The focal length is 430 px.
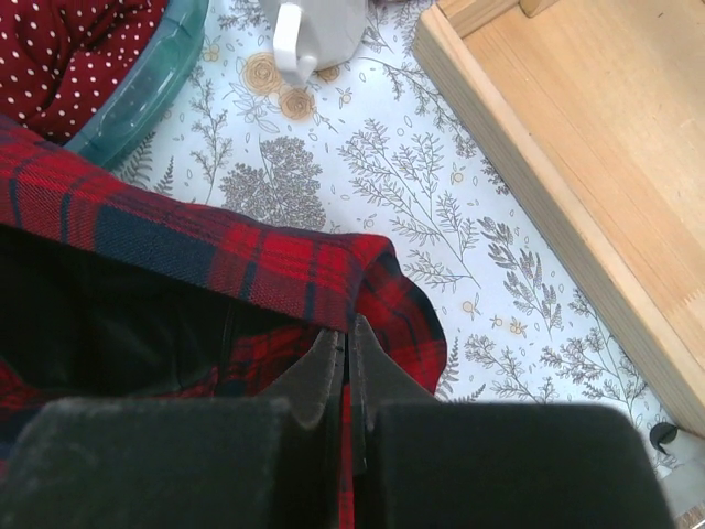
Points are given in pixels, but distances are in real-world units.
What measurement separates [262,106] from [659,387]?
0.39 m

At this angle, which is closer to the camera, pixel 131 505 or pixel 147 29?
pixel 131 505

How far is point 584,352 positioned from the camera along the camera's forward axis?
0.34 m

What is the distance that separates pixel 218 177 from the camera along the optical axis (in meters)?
0.37

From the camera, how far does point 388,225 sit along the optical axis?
359 mm

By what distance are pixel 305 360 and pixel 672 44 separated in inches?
16.80

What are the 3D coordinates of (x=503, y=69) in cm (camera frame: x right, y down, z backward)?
(12.6, -16.7, -35.9)

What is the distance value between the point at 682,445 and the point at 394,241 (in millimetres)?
265

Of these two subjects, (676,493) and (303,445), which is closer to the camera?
(303,445)

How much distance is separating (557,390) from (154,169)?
383 millimetres

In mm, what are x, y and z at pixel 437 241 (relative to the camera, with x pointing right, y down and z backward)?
(70, -23, -356)

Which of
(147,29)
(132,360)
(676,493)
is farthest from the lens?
(147,29)

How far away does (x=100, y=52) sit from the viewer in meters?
0.36

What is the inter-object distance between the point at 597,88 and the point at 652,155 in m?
0.07

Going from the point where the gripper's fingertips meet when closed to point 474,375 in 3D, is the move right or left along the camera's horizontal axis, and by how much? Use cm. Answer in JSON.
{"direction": "right", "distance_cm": 9.8}

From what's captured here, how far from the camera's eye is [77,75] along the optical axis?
1.053 ft

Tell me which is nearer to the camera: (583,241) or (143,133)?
(583,241)

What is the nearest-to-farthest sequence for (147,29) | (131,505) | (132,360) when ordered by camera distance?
(131,505)
(132,360)
(147,29)

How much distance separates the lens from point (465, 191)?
358 millimetres

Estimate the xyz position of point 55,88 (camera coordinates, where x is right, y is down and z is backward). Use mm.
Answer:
(-221, -134, -318)

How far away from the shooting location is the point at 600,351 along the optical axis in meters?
0.34

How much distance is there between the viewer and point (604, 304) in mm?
325

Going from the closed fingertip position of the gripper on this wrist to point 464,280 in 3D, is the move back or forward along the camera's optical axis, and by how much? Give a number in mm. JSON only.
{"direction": "forward", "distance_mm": 203}

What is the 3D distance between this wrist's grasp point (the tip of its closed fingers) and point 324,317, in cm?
2.2

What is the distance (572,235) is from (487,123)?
0.338 ft

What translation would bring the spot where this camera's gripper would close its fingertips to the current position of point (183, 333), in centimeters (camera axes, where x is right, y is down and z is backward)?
(-11.5, 2.5, -14.8)

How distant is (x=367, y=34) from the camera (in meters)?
0.37
